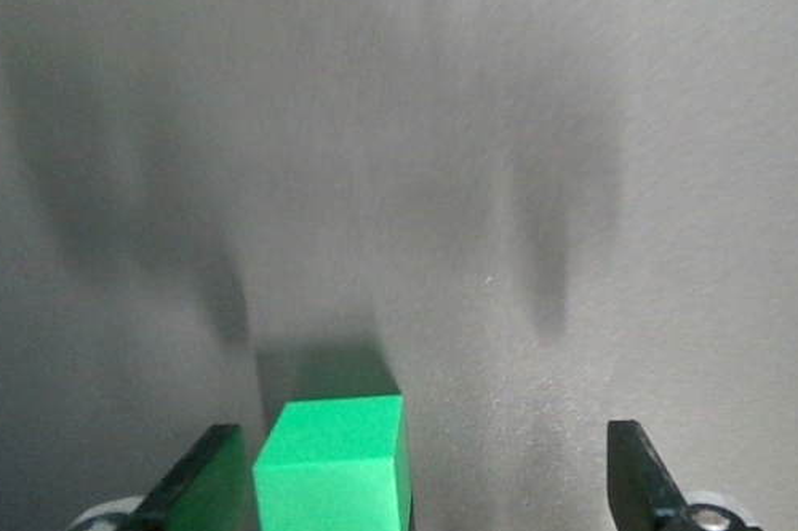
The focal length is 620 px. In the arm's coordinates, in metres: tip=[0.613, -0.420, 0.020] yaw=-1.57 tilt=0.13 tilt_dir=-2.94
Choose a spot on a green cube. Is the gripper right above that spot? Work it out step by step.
Green cube: pixel (336, 490)
Going straight down, the gripper lands at: (431, 418)
Offset right in the picture ≈ -0.020 m
Offset up in the picture ≈ 0.007 m (as if seen from straight overhead; perspective puts the point's pixel below the landing spot)
Picture right, in the arm's axes = (cos(yaw), sin(yaw)) = (cos(-1.57), sin(-1.57)) = (0.001, -1.000)
Picture up, in the arm's axes = (-sin(yaw), cos(yaw)) = (1.000, 0.001)
Move = offset right * picture right + offset up * picture up = -0.020 * (0.001, -1.000) + 0.007 * (1.000, 0.001) = (0.007, 0.020) m
New position = tip + move = (0.613, -0.420) + (0.007, 0.020) = (0.620, -0.400) m
Distance to move = sqrt(0.007^2 + 0.020^2) = 0.021 m
Lined up (within 0.02 m)? 0.021 >= 0.02, so no
